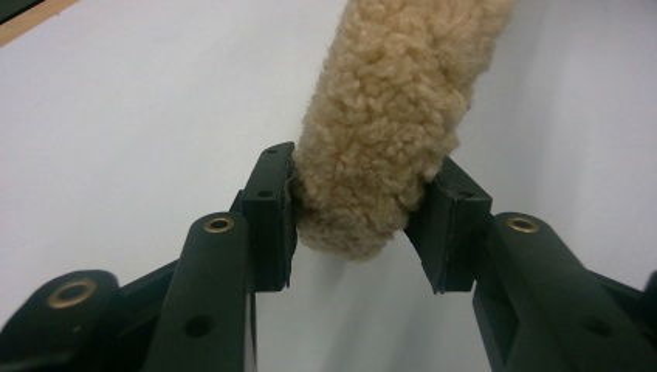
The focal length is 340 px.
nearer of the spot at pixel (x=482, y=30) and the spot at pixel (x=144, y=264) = spot at pixel (x=482, y=30)
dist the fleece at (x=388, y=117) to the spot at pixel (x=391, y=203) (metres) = 0.023
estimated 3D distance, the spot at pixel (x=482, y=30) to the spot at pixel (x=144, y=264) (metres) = 0.163
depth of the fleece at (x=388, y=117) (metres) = 0.081
